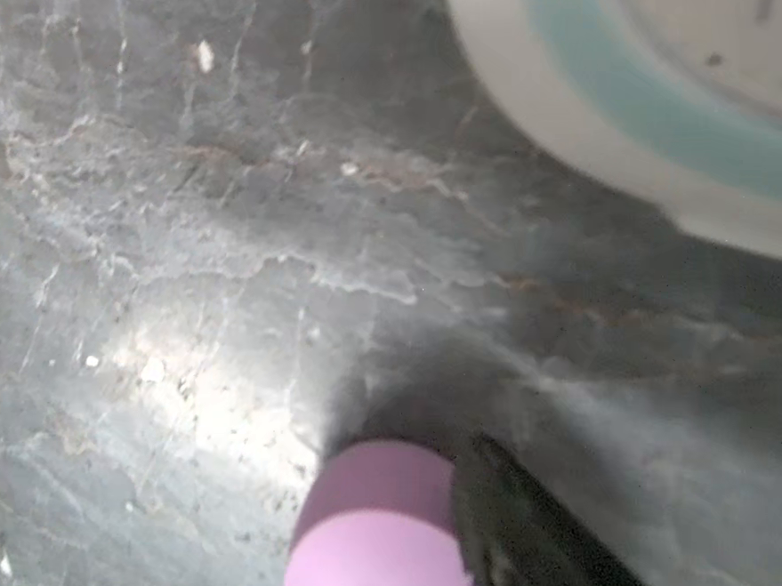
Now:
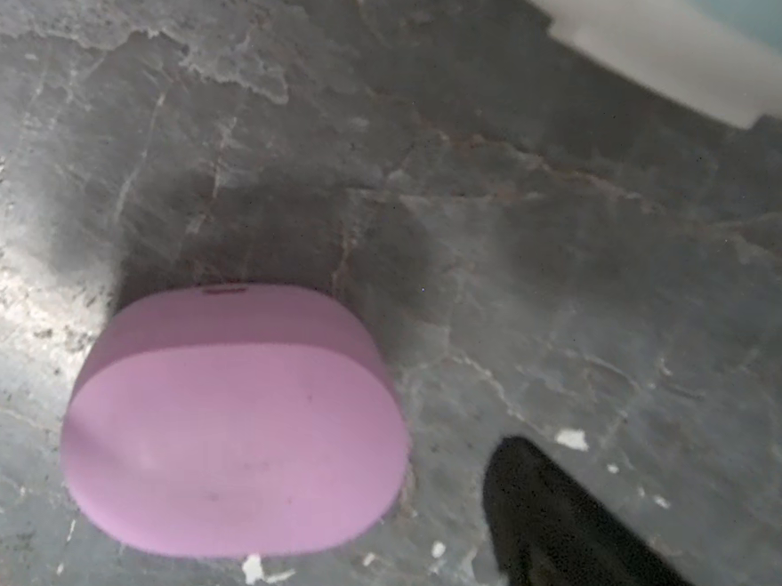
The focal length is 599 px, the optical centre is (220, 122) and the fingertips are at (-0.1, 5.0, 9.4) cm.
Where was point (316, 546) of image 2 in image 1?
out of view
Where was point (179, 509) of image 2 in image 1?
out of view
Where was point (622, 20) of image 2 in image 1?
[717, 210]
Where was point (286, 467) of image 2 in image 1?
out of view
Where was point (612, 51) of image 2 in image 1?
[731, 233]
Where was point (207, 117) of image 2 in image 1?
[346, 324]
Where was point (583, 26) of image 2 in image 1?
[683, 213]
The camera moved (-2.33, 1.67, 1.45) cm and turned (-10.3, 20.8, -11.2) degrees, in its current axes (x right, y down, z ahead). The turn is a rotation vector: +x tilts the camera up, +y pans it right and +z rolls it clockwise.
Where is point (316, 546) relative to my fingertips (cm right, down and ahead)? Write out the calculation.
In image 1: out of view, so can't triangulate
Depth: about 10.6 cm
Right of the camera: about 1.7 cm
Down from the camera: about 7.0 cm
Offset = (right, down, depth) - fingertips = (1.7, 7.0, 10.6) - (-0.1, 5.0, 9.4) = (1.8, 2.0, 1.2) cm
Between the fingers? no
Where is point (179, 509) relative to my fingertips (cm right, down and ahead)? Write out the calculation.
In image 1: out of view, so can't triangulate
Depth: about 10.1 cm
Right of the camera: about -0.7 cm
Down from the camera: about 6.1 cm
Offset = (right, down, depth) - fingertips = (-0.7, 6.1, 10.1) - (-0.1, 5.0, 9.4) = (-0.6, 1.1, 0.7) cm
Between the fingers? maybe
